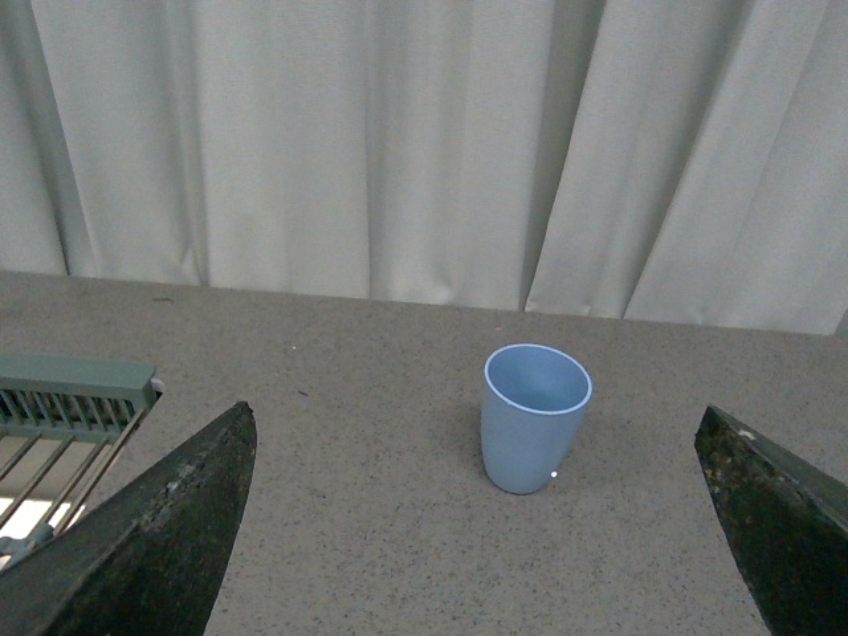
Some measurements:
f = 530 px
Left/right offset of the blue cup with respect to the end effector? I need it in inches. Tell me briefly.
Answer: Estimate: 3 in to the right.
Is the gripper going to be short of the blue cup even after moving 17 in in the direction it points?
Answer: no
